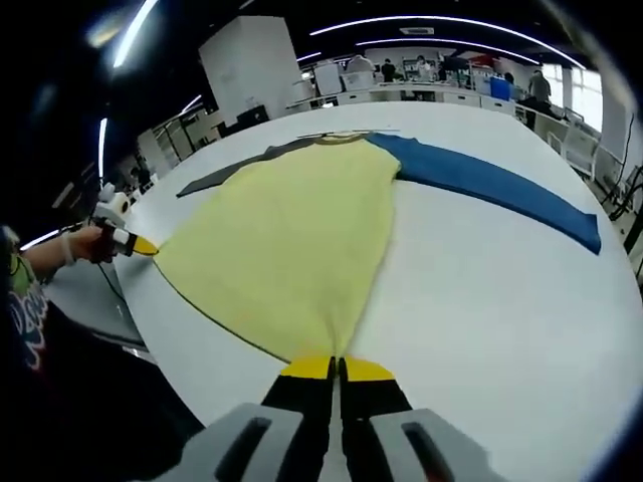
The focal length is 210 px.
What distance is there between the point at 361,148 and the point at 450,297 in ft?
0.983

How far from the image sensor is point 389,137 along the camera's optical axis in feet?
1.144

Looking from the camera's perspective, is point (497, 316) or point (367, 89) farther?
point (367, 89)

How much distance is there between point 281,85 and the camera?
2178 mm

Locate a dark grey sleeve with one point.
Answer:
(236, 169)

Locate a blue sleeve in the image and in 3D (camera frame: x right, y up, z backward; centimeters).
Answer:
(492, 186), at (19.3, 8.5, -19.4)

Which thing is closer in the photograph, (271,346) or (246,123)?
(271,346)

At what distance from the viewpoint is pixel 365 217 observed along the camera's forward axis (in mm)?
198

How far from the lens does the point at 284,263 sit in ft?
0.592

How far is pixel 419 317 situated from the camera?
0.122 metres

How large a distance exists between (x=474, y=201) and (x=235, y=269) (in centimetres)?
25.7

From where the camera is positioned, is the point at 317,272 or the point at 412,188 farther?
the point at 412,188

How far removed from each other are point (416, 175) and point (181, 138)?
6.491 m

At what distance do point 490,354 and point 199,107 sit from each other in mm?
6455

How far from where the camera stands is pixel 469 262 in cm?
13.9

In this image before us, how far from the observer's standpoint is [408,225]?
181mm

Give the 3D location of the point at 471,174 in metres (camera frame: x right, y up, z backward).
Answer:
(0.180, 0.107, -0.219)

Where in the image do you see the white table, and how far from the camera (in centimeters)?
[482,301], 11.5 centimeters

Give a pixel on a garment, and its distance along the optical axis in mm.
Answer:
(291, 241), 199 mm

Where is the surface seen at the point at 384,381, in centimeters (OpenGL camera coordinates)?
(2.2, -5.4, -7.9)

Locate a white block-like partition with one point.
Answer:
[251,75]

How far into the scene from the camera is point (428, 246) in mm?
159
